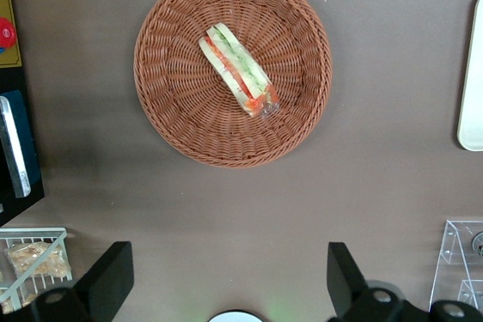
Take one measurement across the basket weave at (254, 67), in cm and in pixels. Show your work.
True span ≈ 29.0 cm
Endpoints: (134, 67), (331, 67)
Apparent span = 331 − 134 = 197 px
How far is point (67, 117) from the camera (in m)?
0.57
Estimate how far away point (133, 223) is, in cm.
63.6
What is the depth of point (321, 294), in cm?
68.0
